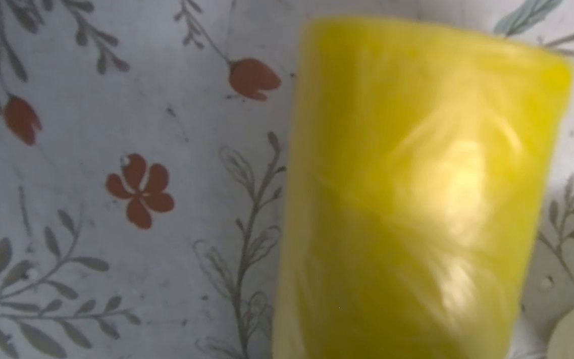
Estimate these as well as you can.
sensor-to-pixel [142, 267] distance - 4.0 inches
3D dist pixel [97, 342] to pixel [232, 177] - 2.3 inches
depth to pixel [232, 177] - 3.6 inches
